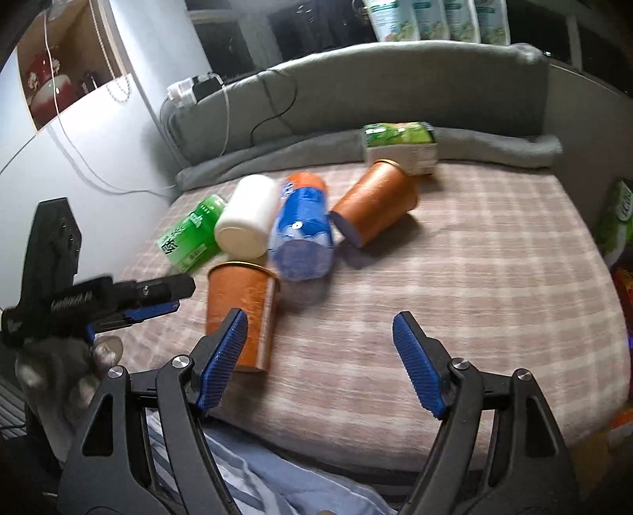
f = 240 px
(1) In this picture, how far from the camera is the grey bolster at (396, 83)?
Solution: Roughly 31.8 cm from the viewpoint.
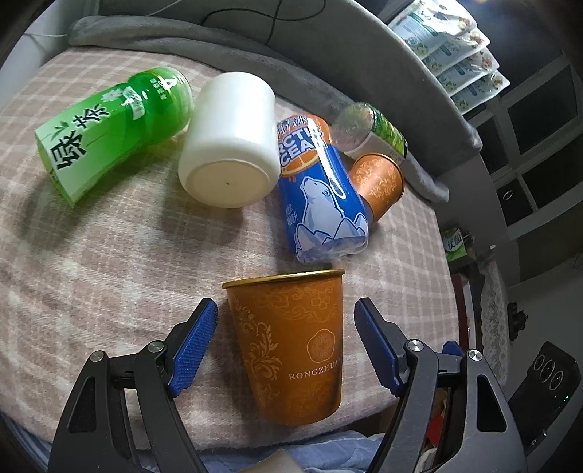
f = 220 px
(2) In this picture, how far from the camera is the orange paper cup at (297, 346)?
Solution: Roughly 9.6 cm from the viewpoint.
